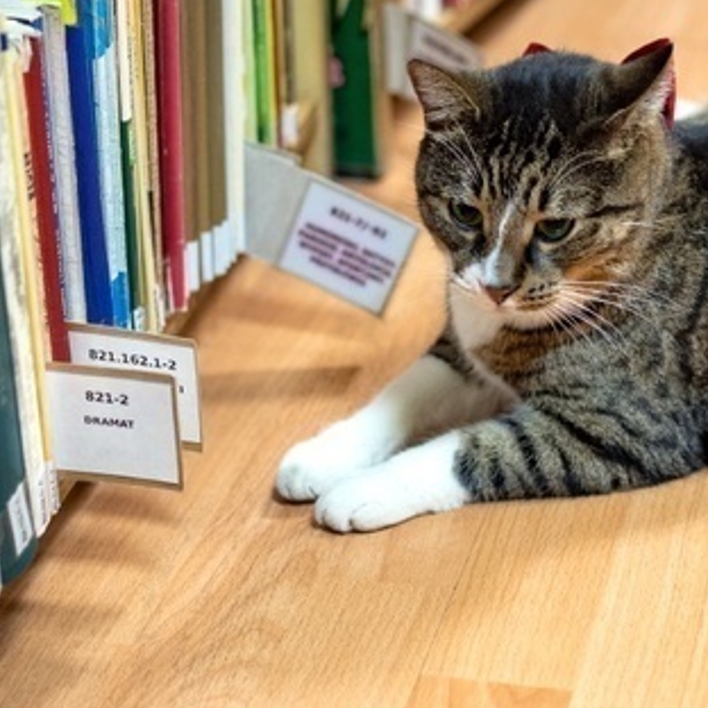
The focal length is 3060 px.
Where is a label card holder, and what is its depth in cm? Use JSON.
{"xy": [325, 230], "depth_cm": 159.8}
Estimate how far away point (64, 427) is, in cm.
137.1
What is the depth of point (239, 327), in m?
1.666
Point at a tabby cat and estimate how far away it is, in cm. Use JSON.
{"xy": [693, 280], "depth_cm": 145.9}
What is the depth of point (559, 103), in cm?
142.6
